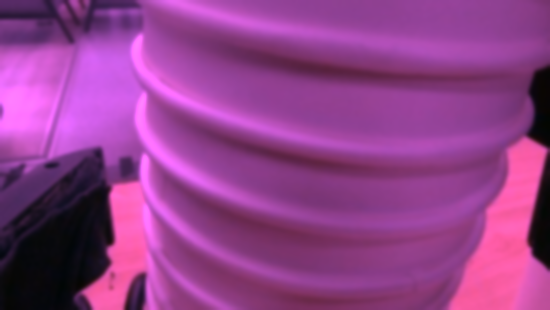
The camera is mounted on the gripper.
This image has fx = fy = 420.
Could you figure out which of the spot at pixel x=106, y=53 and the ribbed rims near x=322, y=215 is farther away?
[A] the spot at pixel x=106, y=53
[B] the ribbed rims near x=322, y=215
[A] the spot at pixel x=106, y=53
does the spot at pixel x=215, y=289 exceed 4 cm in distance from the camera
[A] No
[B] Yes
[B] Yes
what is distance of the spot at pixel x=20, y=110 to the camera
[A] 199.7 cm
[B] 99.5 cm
[A] 199.7 cm
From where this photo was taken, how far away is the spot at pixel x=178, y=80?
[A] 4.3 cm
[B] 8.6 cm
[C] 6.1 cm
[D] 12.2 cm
[C] 6.1 cm
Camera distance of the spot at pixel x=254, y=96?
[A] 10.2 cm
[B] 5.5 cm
[B] 5.5 cm
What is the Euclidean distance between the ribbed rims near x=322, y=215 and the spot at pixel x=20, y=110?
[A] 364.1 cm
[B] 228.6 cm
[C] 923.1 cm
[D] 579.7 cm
[B] 228.6 cm
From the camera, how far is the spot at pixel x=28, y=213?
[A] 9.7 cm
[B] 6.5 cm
[B] 6.5 cm
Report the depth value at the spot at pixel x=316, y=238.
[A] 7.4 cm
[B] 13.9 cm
[A] 7.4 cm
